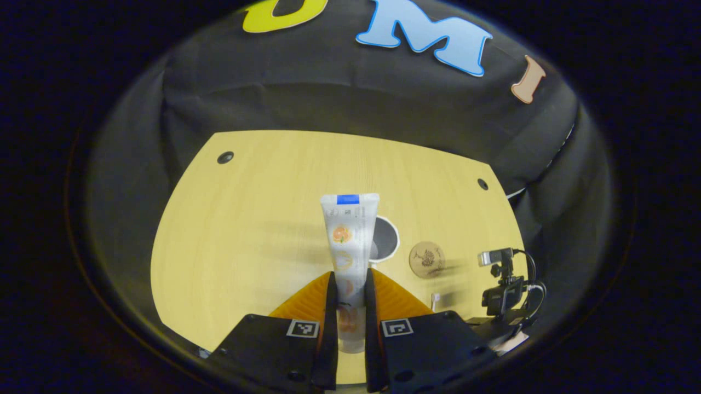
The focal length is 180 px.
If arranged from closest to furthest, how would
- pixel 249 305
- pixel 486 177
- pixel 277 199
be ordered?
pixel 249 305, pixel 277 199, pixel 486 177

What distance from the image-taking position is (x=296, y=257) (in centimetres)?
29.4

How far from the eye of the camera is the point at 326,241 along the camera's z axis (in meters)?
0.321

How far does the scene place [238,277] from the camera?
0.818 ft

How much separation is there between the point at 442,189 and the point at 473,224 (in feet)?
0.472

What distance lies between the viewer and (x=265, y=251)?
0.290m

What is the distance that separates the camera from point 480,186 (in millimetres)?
470

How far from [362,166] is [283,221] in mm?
250

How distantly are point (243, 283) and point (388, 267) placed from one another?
0.932ft

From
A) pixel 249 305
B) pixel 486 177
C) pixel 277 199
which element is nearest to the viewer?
pixel 249 305

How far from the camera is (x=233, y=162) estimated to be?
0.403 meters

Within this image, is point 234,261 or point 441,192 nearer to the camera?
point 234,261

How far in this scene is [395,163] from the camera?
1.528 feet

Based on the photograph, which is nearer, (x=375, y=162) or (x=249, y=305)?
(x=249, y=305)

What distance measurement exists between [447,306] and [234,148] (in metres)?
0.746

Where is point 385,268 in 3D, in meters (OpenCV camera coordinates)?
(0.067, 0.153, 0.302)

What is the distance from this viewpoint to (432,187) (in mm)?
432

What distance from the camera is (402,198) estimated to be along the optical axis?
1.313 ft

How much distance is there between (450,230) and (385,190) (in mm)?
199

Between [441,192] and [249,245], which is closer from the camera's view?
[249,245]

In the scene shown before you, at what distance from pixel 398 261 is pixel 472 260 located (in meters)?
0.210

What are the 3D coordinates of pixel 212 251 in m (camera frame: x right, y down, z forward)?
(-0.292, 0.128, 0.264)

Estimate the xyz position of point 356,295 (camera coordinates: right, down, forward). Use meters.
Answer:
(0.005, 0.083, 0.111)
